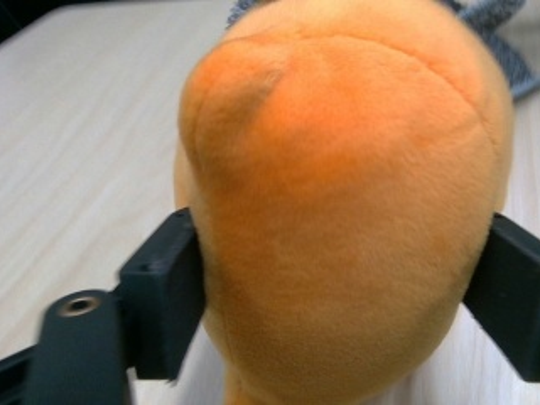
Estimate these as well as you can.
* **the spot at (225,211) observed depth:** 7.1 centimeters
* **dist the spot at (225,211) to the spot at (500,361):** 12.5 centimeters
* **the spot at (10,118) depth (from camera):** 34.7 centimeters
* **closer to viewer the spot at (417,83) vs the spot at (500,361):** the spot at (417,83)
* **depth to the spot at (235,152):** 6.6 centimeters
